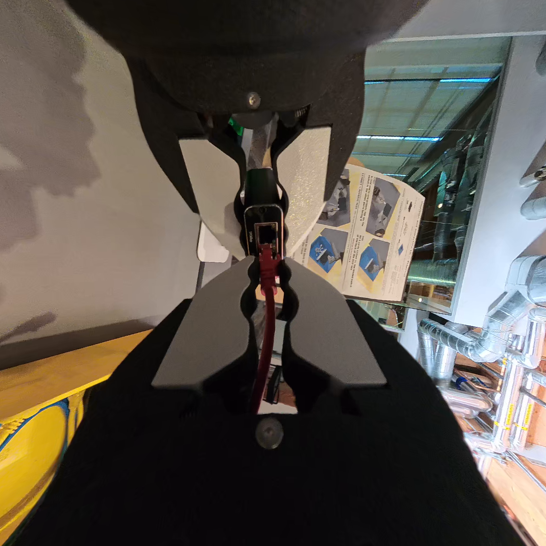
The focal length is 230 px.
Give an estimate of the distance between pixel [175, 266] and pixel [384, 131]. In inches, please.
They're about 228.3 in apart.

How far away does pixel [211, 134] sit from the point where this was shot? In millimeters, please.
About 106 mm.

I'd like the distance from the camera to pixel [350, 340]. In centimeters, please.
I'd say 7.6 cm.

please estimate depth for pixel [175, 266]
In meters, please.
Roughly 0.456 m.

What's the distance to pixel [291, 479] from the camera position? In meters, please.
It's about 0.043 m away.

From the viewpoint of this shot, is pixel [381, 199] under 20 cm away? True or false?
false

